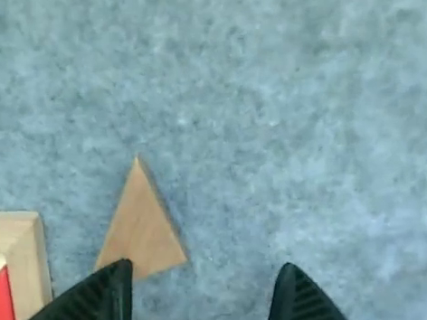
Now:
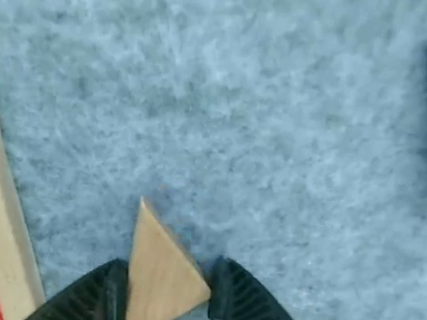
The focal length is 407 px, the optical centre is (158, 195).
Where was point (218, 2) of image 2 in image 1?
[226, 297]
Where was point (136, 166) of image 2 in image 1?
out of view
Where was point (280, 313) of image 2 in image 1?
on the gripper
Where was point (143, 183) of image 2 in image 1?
out of view
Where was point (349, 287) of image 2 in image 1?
out of view
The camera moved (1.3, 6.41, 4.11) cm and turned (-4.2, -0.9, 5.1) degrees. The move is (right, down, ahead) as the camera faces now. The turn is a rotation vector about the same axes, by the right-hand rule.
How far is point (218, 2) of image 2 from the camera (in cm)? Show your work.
In image 1: (226, 297)
Lens distortion: small
With the camera's turn undone = (226, 297) rotated by (4.2, 0.9, -5.1) degrees = (239, 259)
Disparity in y = 259 - 2 = 257 px
Pixels from centre = 259 - 195 = 64 px
Depth = (focal length · move down - pixels from centre · move ahead) / disparity = (407 · 6.41 - 64 · 4.11) / 257 = (2608.87 - 263.04) / 257 = 2345.83 / 257 = 9.1 cm
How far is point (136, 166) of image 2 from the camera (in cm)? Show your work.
In image 1: out of view, so can't triangulate
Depth ≈ 10.6 cm
